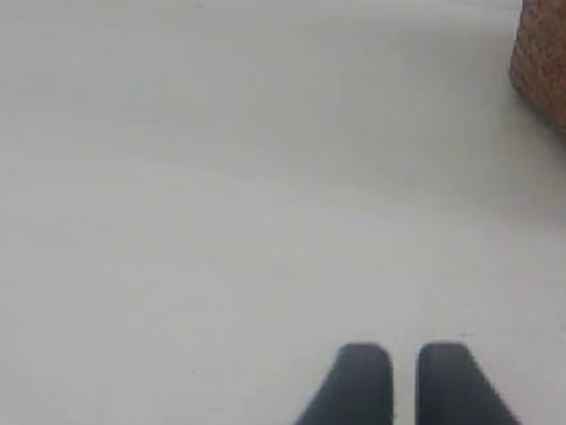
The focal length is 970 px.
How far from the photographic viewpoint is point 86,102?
0.523 m

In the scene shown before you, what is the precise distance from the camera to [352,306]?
40.8cm

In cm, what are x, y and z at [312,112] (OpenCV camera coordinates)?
(1.6, -5.5, 53.4)

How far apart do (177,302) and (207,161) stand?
0.338ft

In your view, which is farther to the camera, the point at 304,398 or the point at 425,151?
the point at 425,151

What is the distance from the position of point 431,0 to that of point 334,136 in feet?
0.666

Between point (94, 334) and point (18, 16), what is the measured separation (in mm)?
273

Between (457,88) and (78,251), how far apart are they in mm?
254

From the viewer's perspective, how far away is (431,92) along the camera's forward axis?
56.4 centimetres

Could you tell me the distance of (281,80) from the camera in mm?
561

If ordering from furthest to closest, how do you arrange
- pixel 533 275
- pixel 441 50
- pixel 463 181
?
pixel 441 50
pixel 463 181
pixel 533 275

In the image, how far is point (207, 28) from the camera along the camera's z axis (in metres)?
0.603

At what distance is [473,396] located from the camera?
0.306 ft

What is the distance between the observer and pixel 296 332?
39.4 cm

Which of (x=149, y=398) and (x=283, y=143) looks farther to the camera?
(x=283, y=143)

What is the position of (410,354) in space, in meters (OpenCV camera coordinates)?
(0.014, 0.015, 0.105)

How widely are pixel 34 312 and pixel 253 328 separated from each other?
83 millimetres

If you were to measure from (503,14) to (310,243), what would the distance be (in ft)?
0.997

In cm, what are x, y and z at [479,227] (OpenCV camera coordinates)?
(9.4, 0.7, 46.0)

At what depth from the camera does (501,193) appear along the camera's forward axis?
0.484 metres

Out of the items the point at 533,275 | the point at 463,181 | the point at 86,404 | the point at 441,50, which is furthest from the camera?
the point at 441,50

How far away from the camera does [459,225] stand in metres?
0.460

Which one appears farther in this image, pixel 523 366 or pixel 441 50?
pixel 441 50
